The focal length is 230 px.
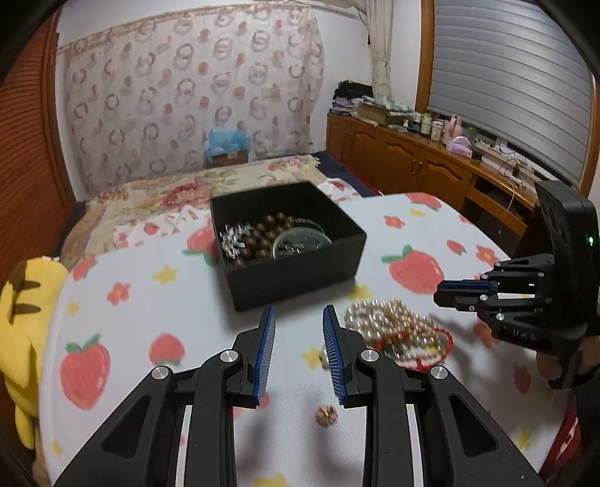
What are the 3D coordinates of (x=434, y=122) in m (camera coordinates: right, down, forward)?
(0.992, -0.980, 1.284)

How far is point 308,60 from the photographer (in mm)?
1511

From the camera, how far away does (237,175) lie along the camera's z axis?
1150mm

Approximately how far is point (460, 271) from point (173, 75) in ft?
6.874

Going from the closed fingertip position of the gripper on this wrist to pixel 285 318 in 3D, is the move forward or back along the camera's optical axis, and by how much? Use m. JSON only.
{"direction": "forward", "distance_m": 0.069}

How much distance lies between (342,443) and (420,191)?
152.5cm

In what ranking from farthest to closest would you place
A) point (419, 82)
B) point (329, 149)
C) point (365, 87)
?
point (329, 149), point (365, 87), point (419, 82)

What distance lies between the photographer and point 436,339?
0.176 meters

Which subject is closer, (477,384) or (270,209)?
(477,384)

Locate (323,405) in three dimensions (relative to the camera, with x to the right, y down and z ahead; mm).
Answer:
(17, 109, 141)

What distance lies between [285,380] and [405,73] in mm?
2284

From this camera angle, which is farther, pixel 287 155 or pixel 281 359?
pixel 287 155

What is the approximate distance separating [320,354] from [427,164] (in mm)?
1450

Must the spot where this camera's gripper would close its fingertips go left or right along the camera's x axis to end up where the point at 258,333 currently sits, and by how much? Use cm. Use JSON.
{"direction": "left", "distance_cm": 1.8}

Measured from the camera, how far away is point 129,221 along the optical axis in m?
0.786

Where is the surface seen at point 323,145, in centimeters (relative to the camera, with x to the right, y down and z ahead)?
(24.6, -111.9, 216.7)

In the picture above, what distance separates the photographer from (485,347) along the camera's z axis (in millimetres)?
168

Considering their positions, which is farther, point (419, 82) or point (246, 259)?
point (419, 82)

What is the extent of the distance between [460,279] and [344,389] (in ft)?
0.848

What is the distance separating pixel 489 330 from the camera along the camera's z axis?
18.2 centimetres

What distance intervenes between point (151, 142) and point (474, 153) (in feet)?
8.021

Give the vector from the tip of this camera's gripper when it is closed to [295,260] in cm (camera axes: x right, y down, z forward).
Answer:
(-0.3, -3.1, 5.3)

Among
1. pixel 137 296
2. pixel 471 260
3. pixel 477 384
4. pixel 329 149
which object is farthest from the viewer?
pixel 329 149

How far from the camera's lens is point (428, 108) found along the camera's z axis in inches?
56.26

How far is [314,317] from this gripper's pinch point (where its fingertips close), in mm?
76

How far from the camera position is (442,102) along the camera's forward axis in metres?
1.281

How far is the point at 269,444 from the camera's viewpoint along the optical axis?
117 mm
